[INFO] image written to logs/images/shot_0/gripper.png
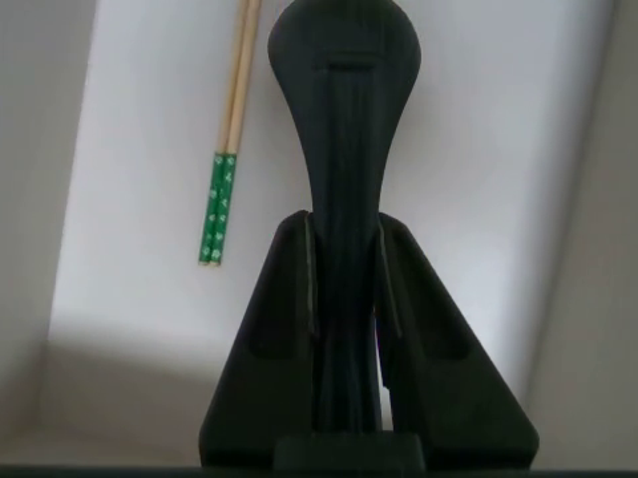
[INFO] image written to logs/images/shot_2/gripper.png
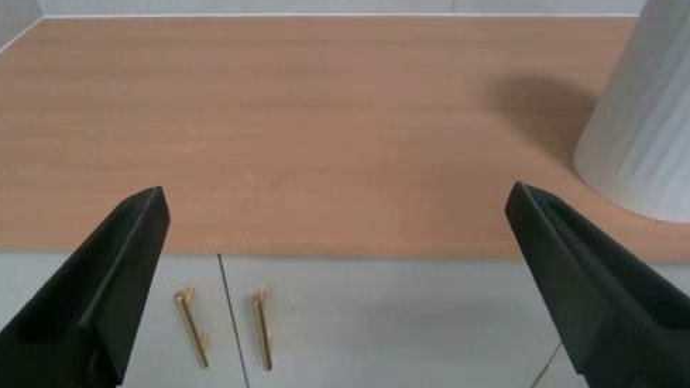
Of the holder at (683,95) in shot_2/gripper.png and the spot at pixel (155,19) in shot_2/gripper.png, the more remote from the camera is the spot at pixel (155,19) in shot_2/gripper.png.
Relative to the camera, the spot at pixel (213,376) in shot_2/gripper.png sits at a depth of 61.3 cm.
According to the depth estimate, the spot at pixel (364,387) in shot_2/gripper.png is 65.4 cm from the camera.
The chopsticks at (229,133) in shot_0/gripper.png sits 27.7 cm from the camera.
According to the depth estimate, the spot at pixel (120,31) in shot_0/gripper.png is 27.3 cm from the camera.
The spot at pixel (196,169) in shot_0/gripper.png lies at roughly 28.1 cm from the camera.
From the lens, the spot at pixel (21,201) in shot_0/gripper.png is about 24.5 cm away.
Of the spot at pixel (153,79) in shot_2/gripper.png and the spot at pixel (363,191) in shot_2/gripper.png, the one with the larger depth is the spot at pixel (153,79) in shot_2/gripper.png.
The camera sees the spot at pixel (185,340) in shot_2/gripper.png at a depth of 53.2 cm.
